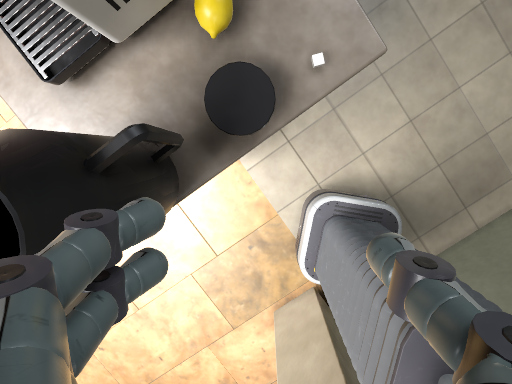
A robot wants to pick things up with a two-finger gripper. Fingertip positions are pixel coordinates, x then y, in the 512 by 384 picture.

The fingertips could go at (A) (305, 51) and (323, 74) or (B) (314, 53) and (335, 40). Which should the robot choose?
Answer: A

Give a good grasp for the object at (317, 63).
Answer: [[304, 64], [331, 57]]

